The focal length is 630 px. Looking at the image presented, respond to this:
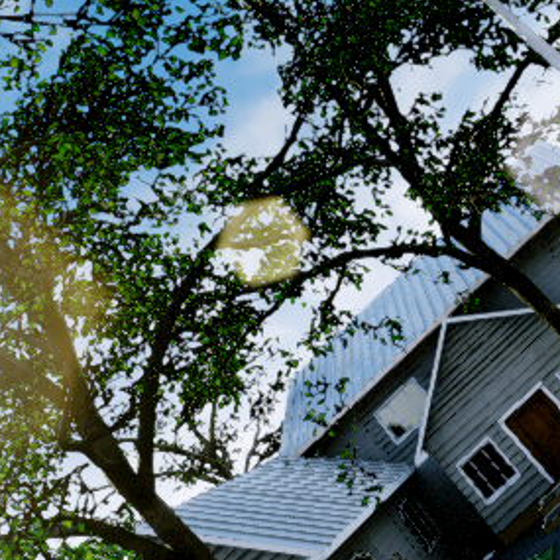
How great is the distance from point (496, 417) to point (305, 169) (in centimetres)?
908

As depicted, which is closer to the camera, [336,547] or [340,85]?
[340,85]

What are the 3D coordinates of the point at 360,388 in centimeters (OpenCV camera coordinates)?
(301, 370, 2253)

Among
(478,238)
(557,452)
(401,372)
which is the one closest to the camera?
(478,238)

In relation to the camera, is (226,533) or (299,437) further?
(299,437)

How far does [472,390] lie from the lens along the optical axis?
728 inches

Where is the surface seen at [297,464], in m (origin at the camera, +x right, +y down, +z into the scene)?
(0.84, 6.12, 22.44)

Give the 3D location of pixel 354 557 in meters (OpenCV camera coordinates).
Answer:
(2.03, 6.79, 16.50)

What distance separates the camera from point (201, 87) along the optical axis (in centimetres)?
1370

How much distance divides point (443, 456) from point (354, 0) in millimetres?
13823

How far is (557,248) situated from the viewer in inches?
796

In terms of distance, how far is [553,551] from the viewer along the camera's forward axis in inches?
555

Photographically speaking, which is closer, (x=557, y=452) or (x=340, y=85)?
(x=340, y=85)

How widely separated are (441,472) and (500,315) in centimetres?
672

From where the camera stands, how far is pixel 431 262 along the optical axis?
84.2ft

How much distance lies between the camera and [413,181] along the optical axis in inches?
562

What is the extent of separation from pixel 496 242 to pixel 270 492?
11.0 metres

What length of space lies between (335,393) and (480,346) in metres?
7.29

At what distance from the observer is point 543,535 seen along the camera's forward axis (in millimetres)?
15845

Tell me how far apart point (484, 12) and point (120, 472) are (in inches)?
457

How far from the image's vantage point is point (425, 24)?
12396 mm

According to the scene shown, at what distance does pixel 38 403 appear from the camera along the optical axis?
1417 cm

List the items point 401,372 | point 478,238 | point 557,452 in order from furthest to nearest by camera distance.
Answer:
point 401,372
point 557,452
point 478,238
